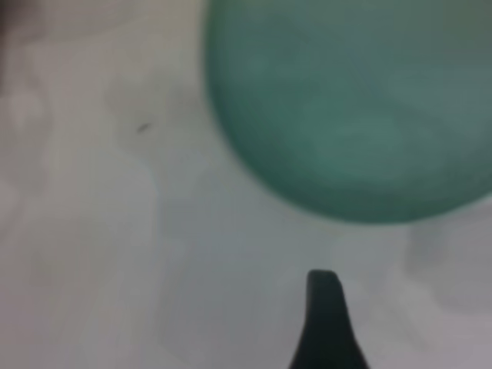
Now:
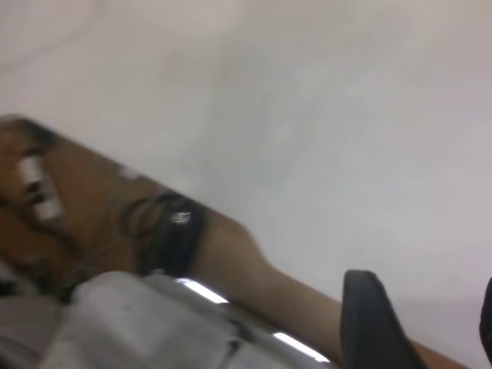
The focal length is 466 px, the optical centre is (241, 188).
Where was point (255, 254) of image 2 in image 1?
out of view
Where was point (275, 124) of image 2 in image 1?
[197, 321]
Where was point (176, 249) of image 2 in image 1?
out of view
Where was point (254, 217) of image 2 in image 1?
out of view
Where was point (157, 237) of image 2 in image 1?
out of view
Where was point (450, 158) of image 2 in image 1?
[474, 347]
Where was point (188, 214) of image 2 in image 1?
out of view
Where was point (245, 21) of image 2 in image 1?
[112, 173]
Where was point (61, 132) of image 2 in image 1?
out of view
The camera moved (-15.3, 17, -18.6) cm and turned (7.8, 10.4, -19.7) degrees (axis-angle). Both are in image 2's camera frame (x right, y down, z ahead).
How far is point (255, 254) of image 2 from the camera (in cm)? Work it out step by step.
In image 1: out of view, so can't triangulate
Depth by eye ≈ 45.2 cm
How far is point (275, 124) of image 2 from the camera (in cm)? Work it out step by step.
In image 1: (197, 321)
Lens distortion: small
Without the rotation = (197, 321) rotated by (-7.8, -10.4, 19.7) degrees = (48, 359)
Parallax in y = 359 − 124 = 235 px
Pixels from centre = 359 − 188 = 171 px
Depth = (focal length × move down − pixels from centre × move ahead) ÷ parallax = (466 × 17 − 171 × (-18.6)) ÷ 235 = (7922 − (-3180.6)) ÷ 235 = 11102.6 ÷ 235 = 47.2 cm
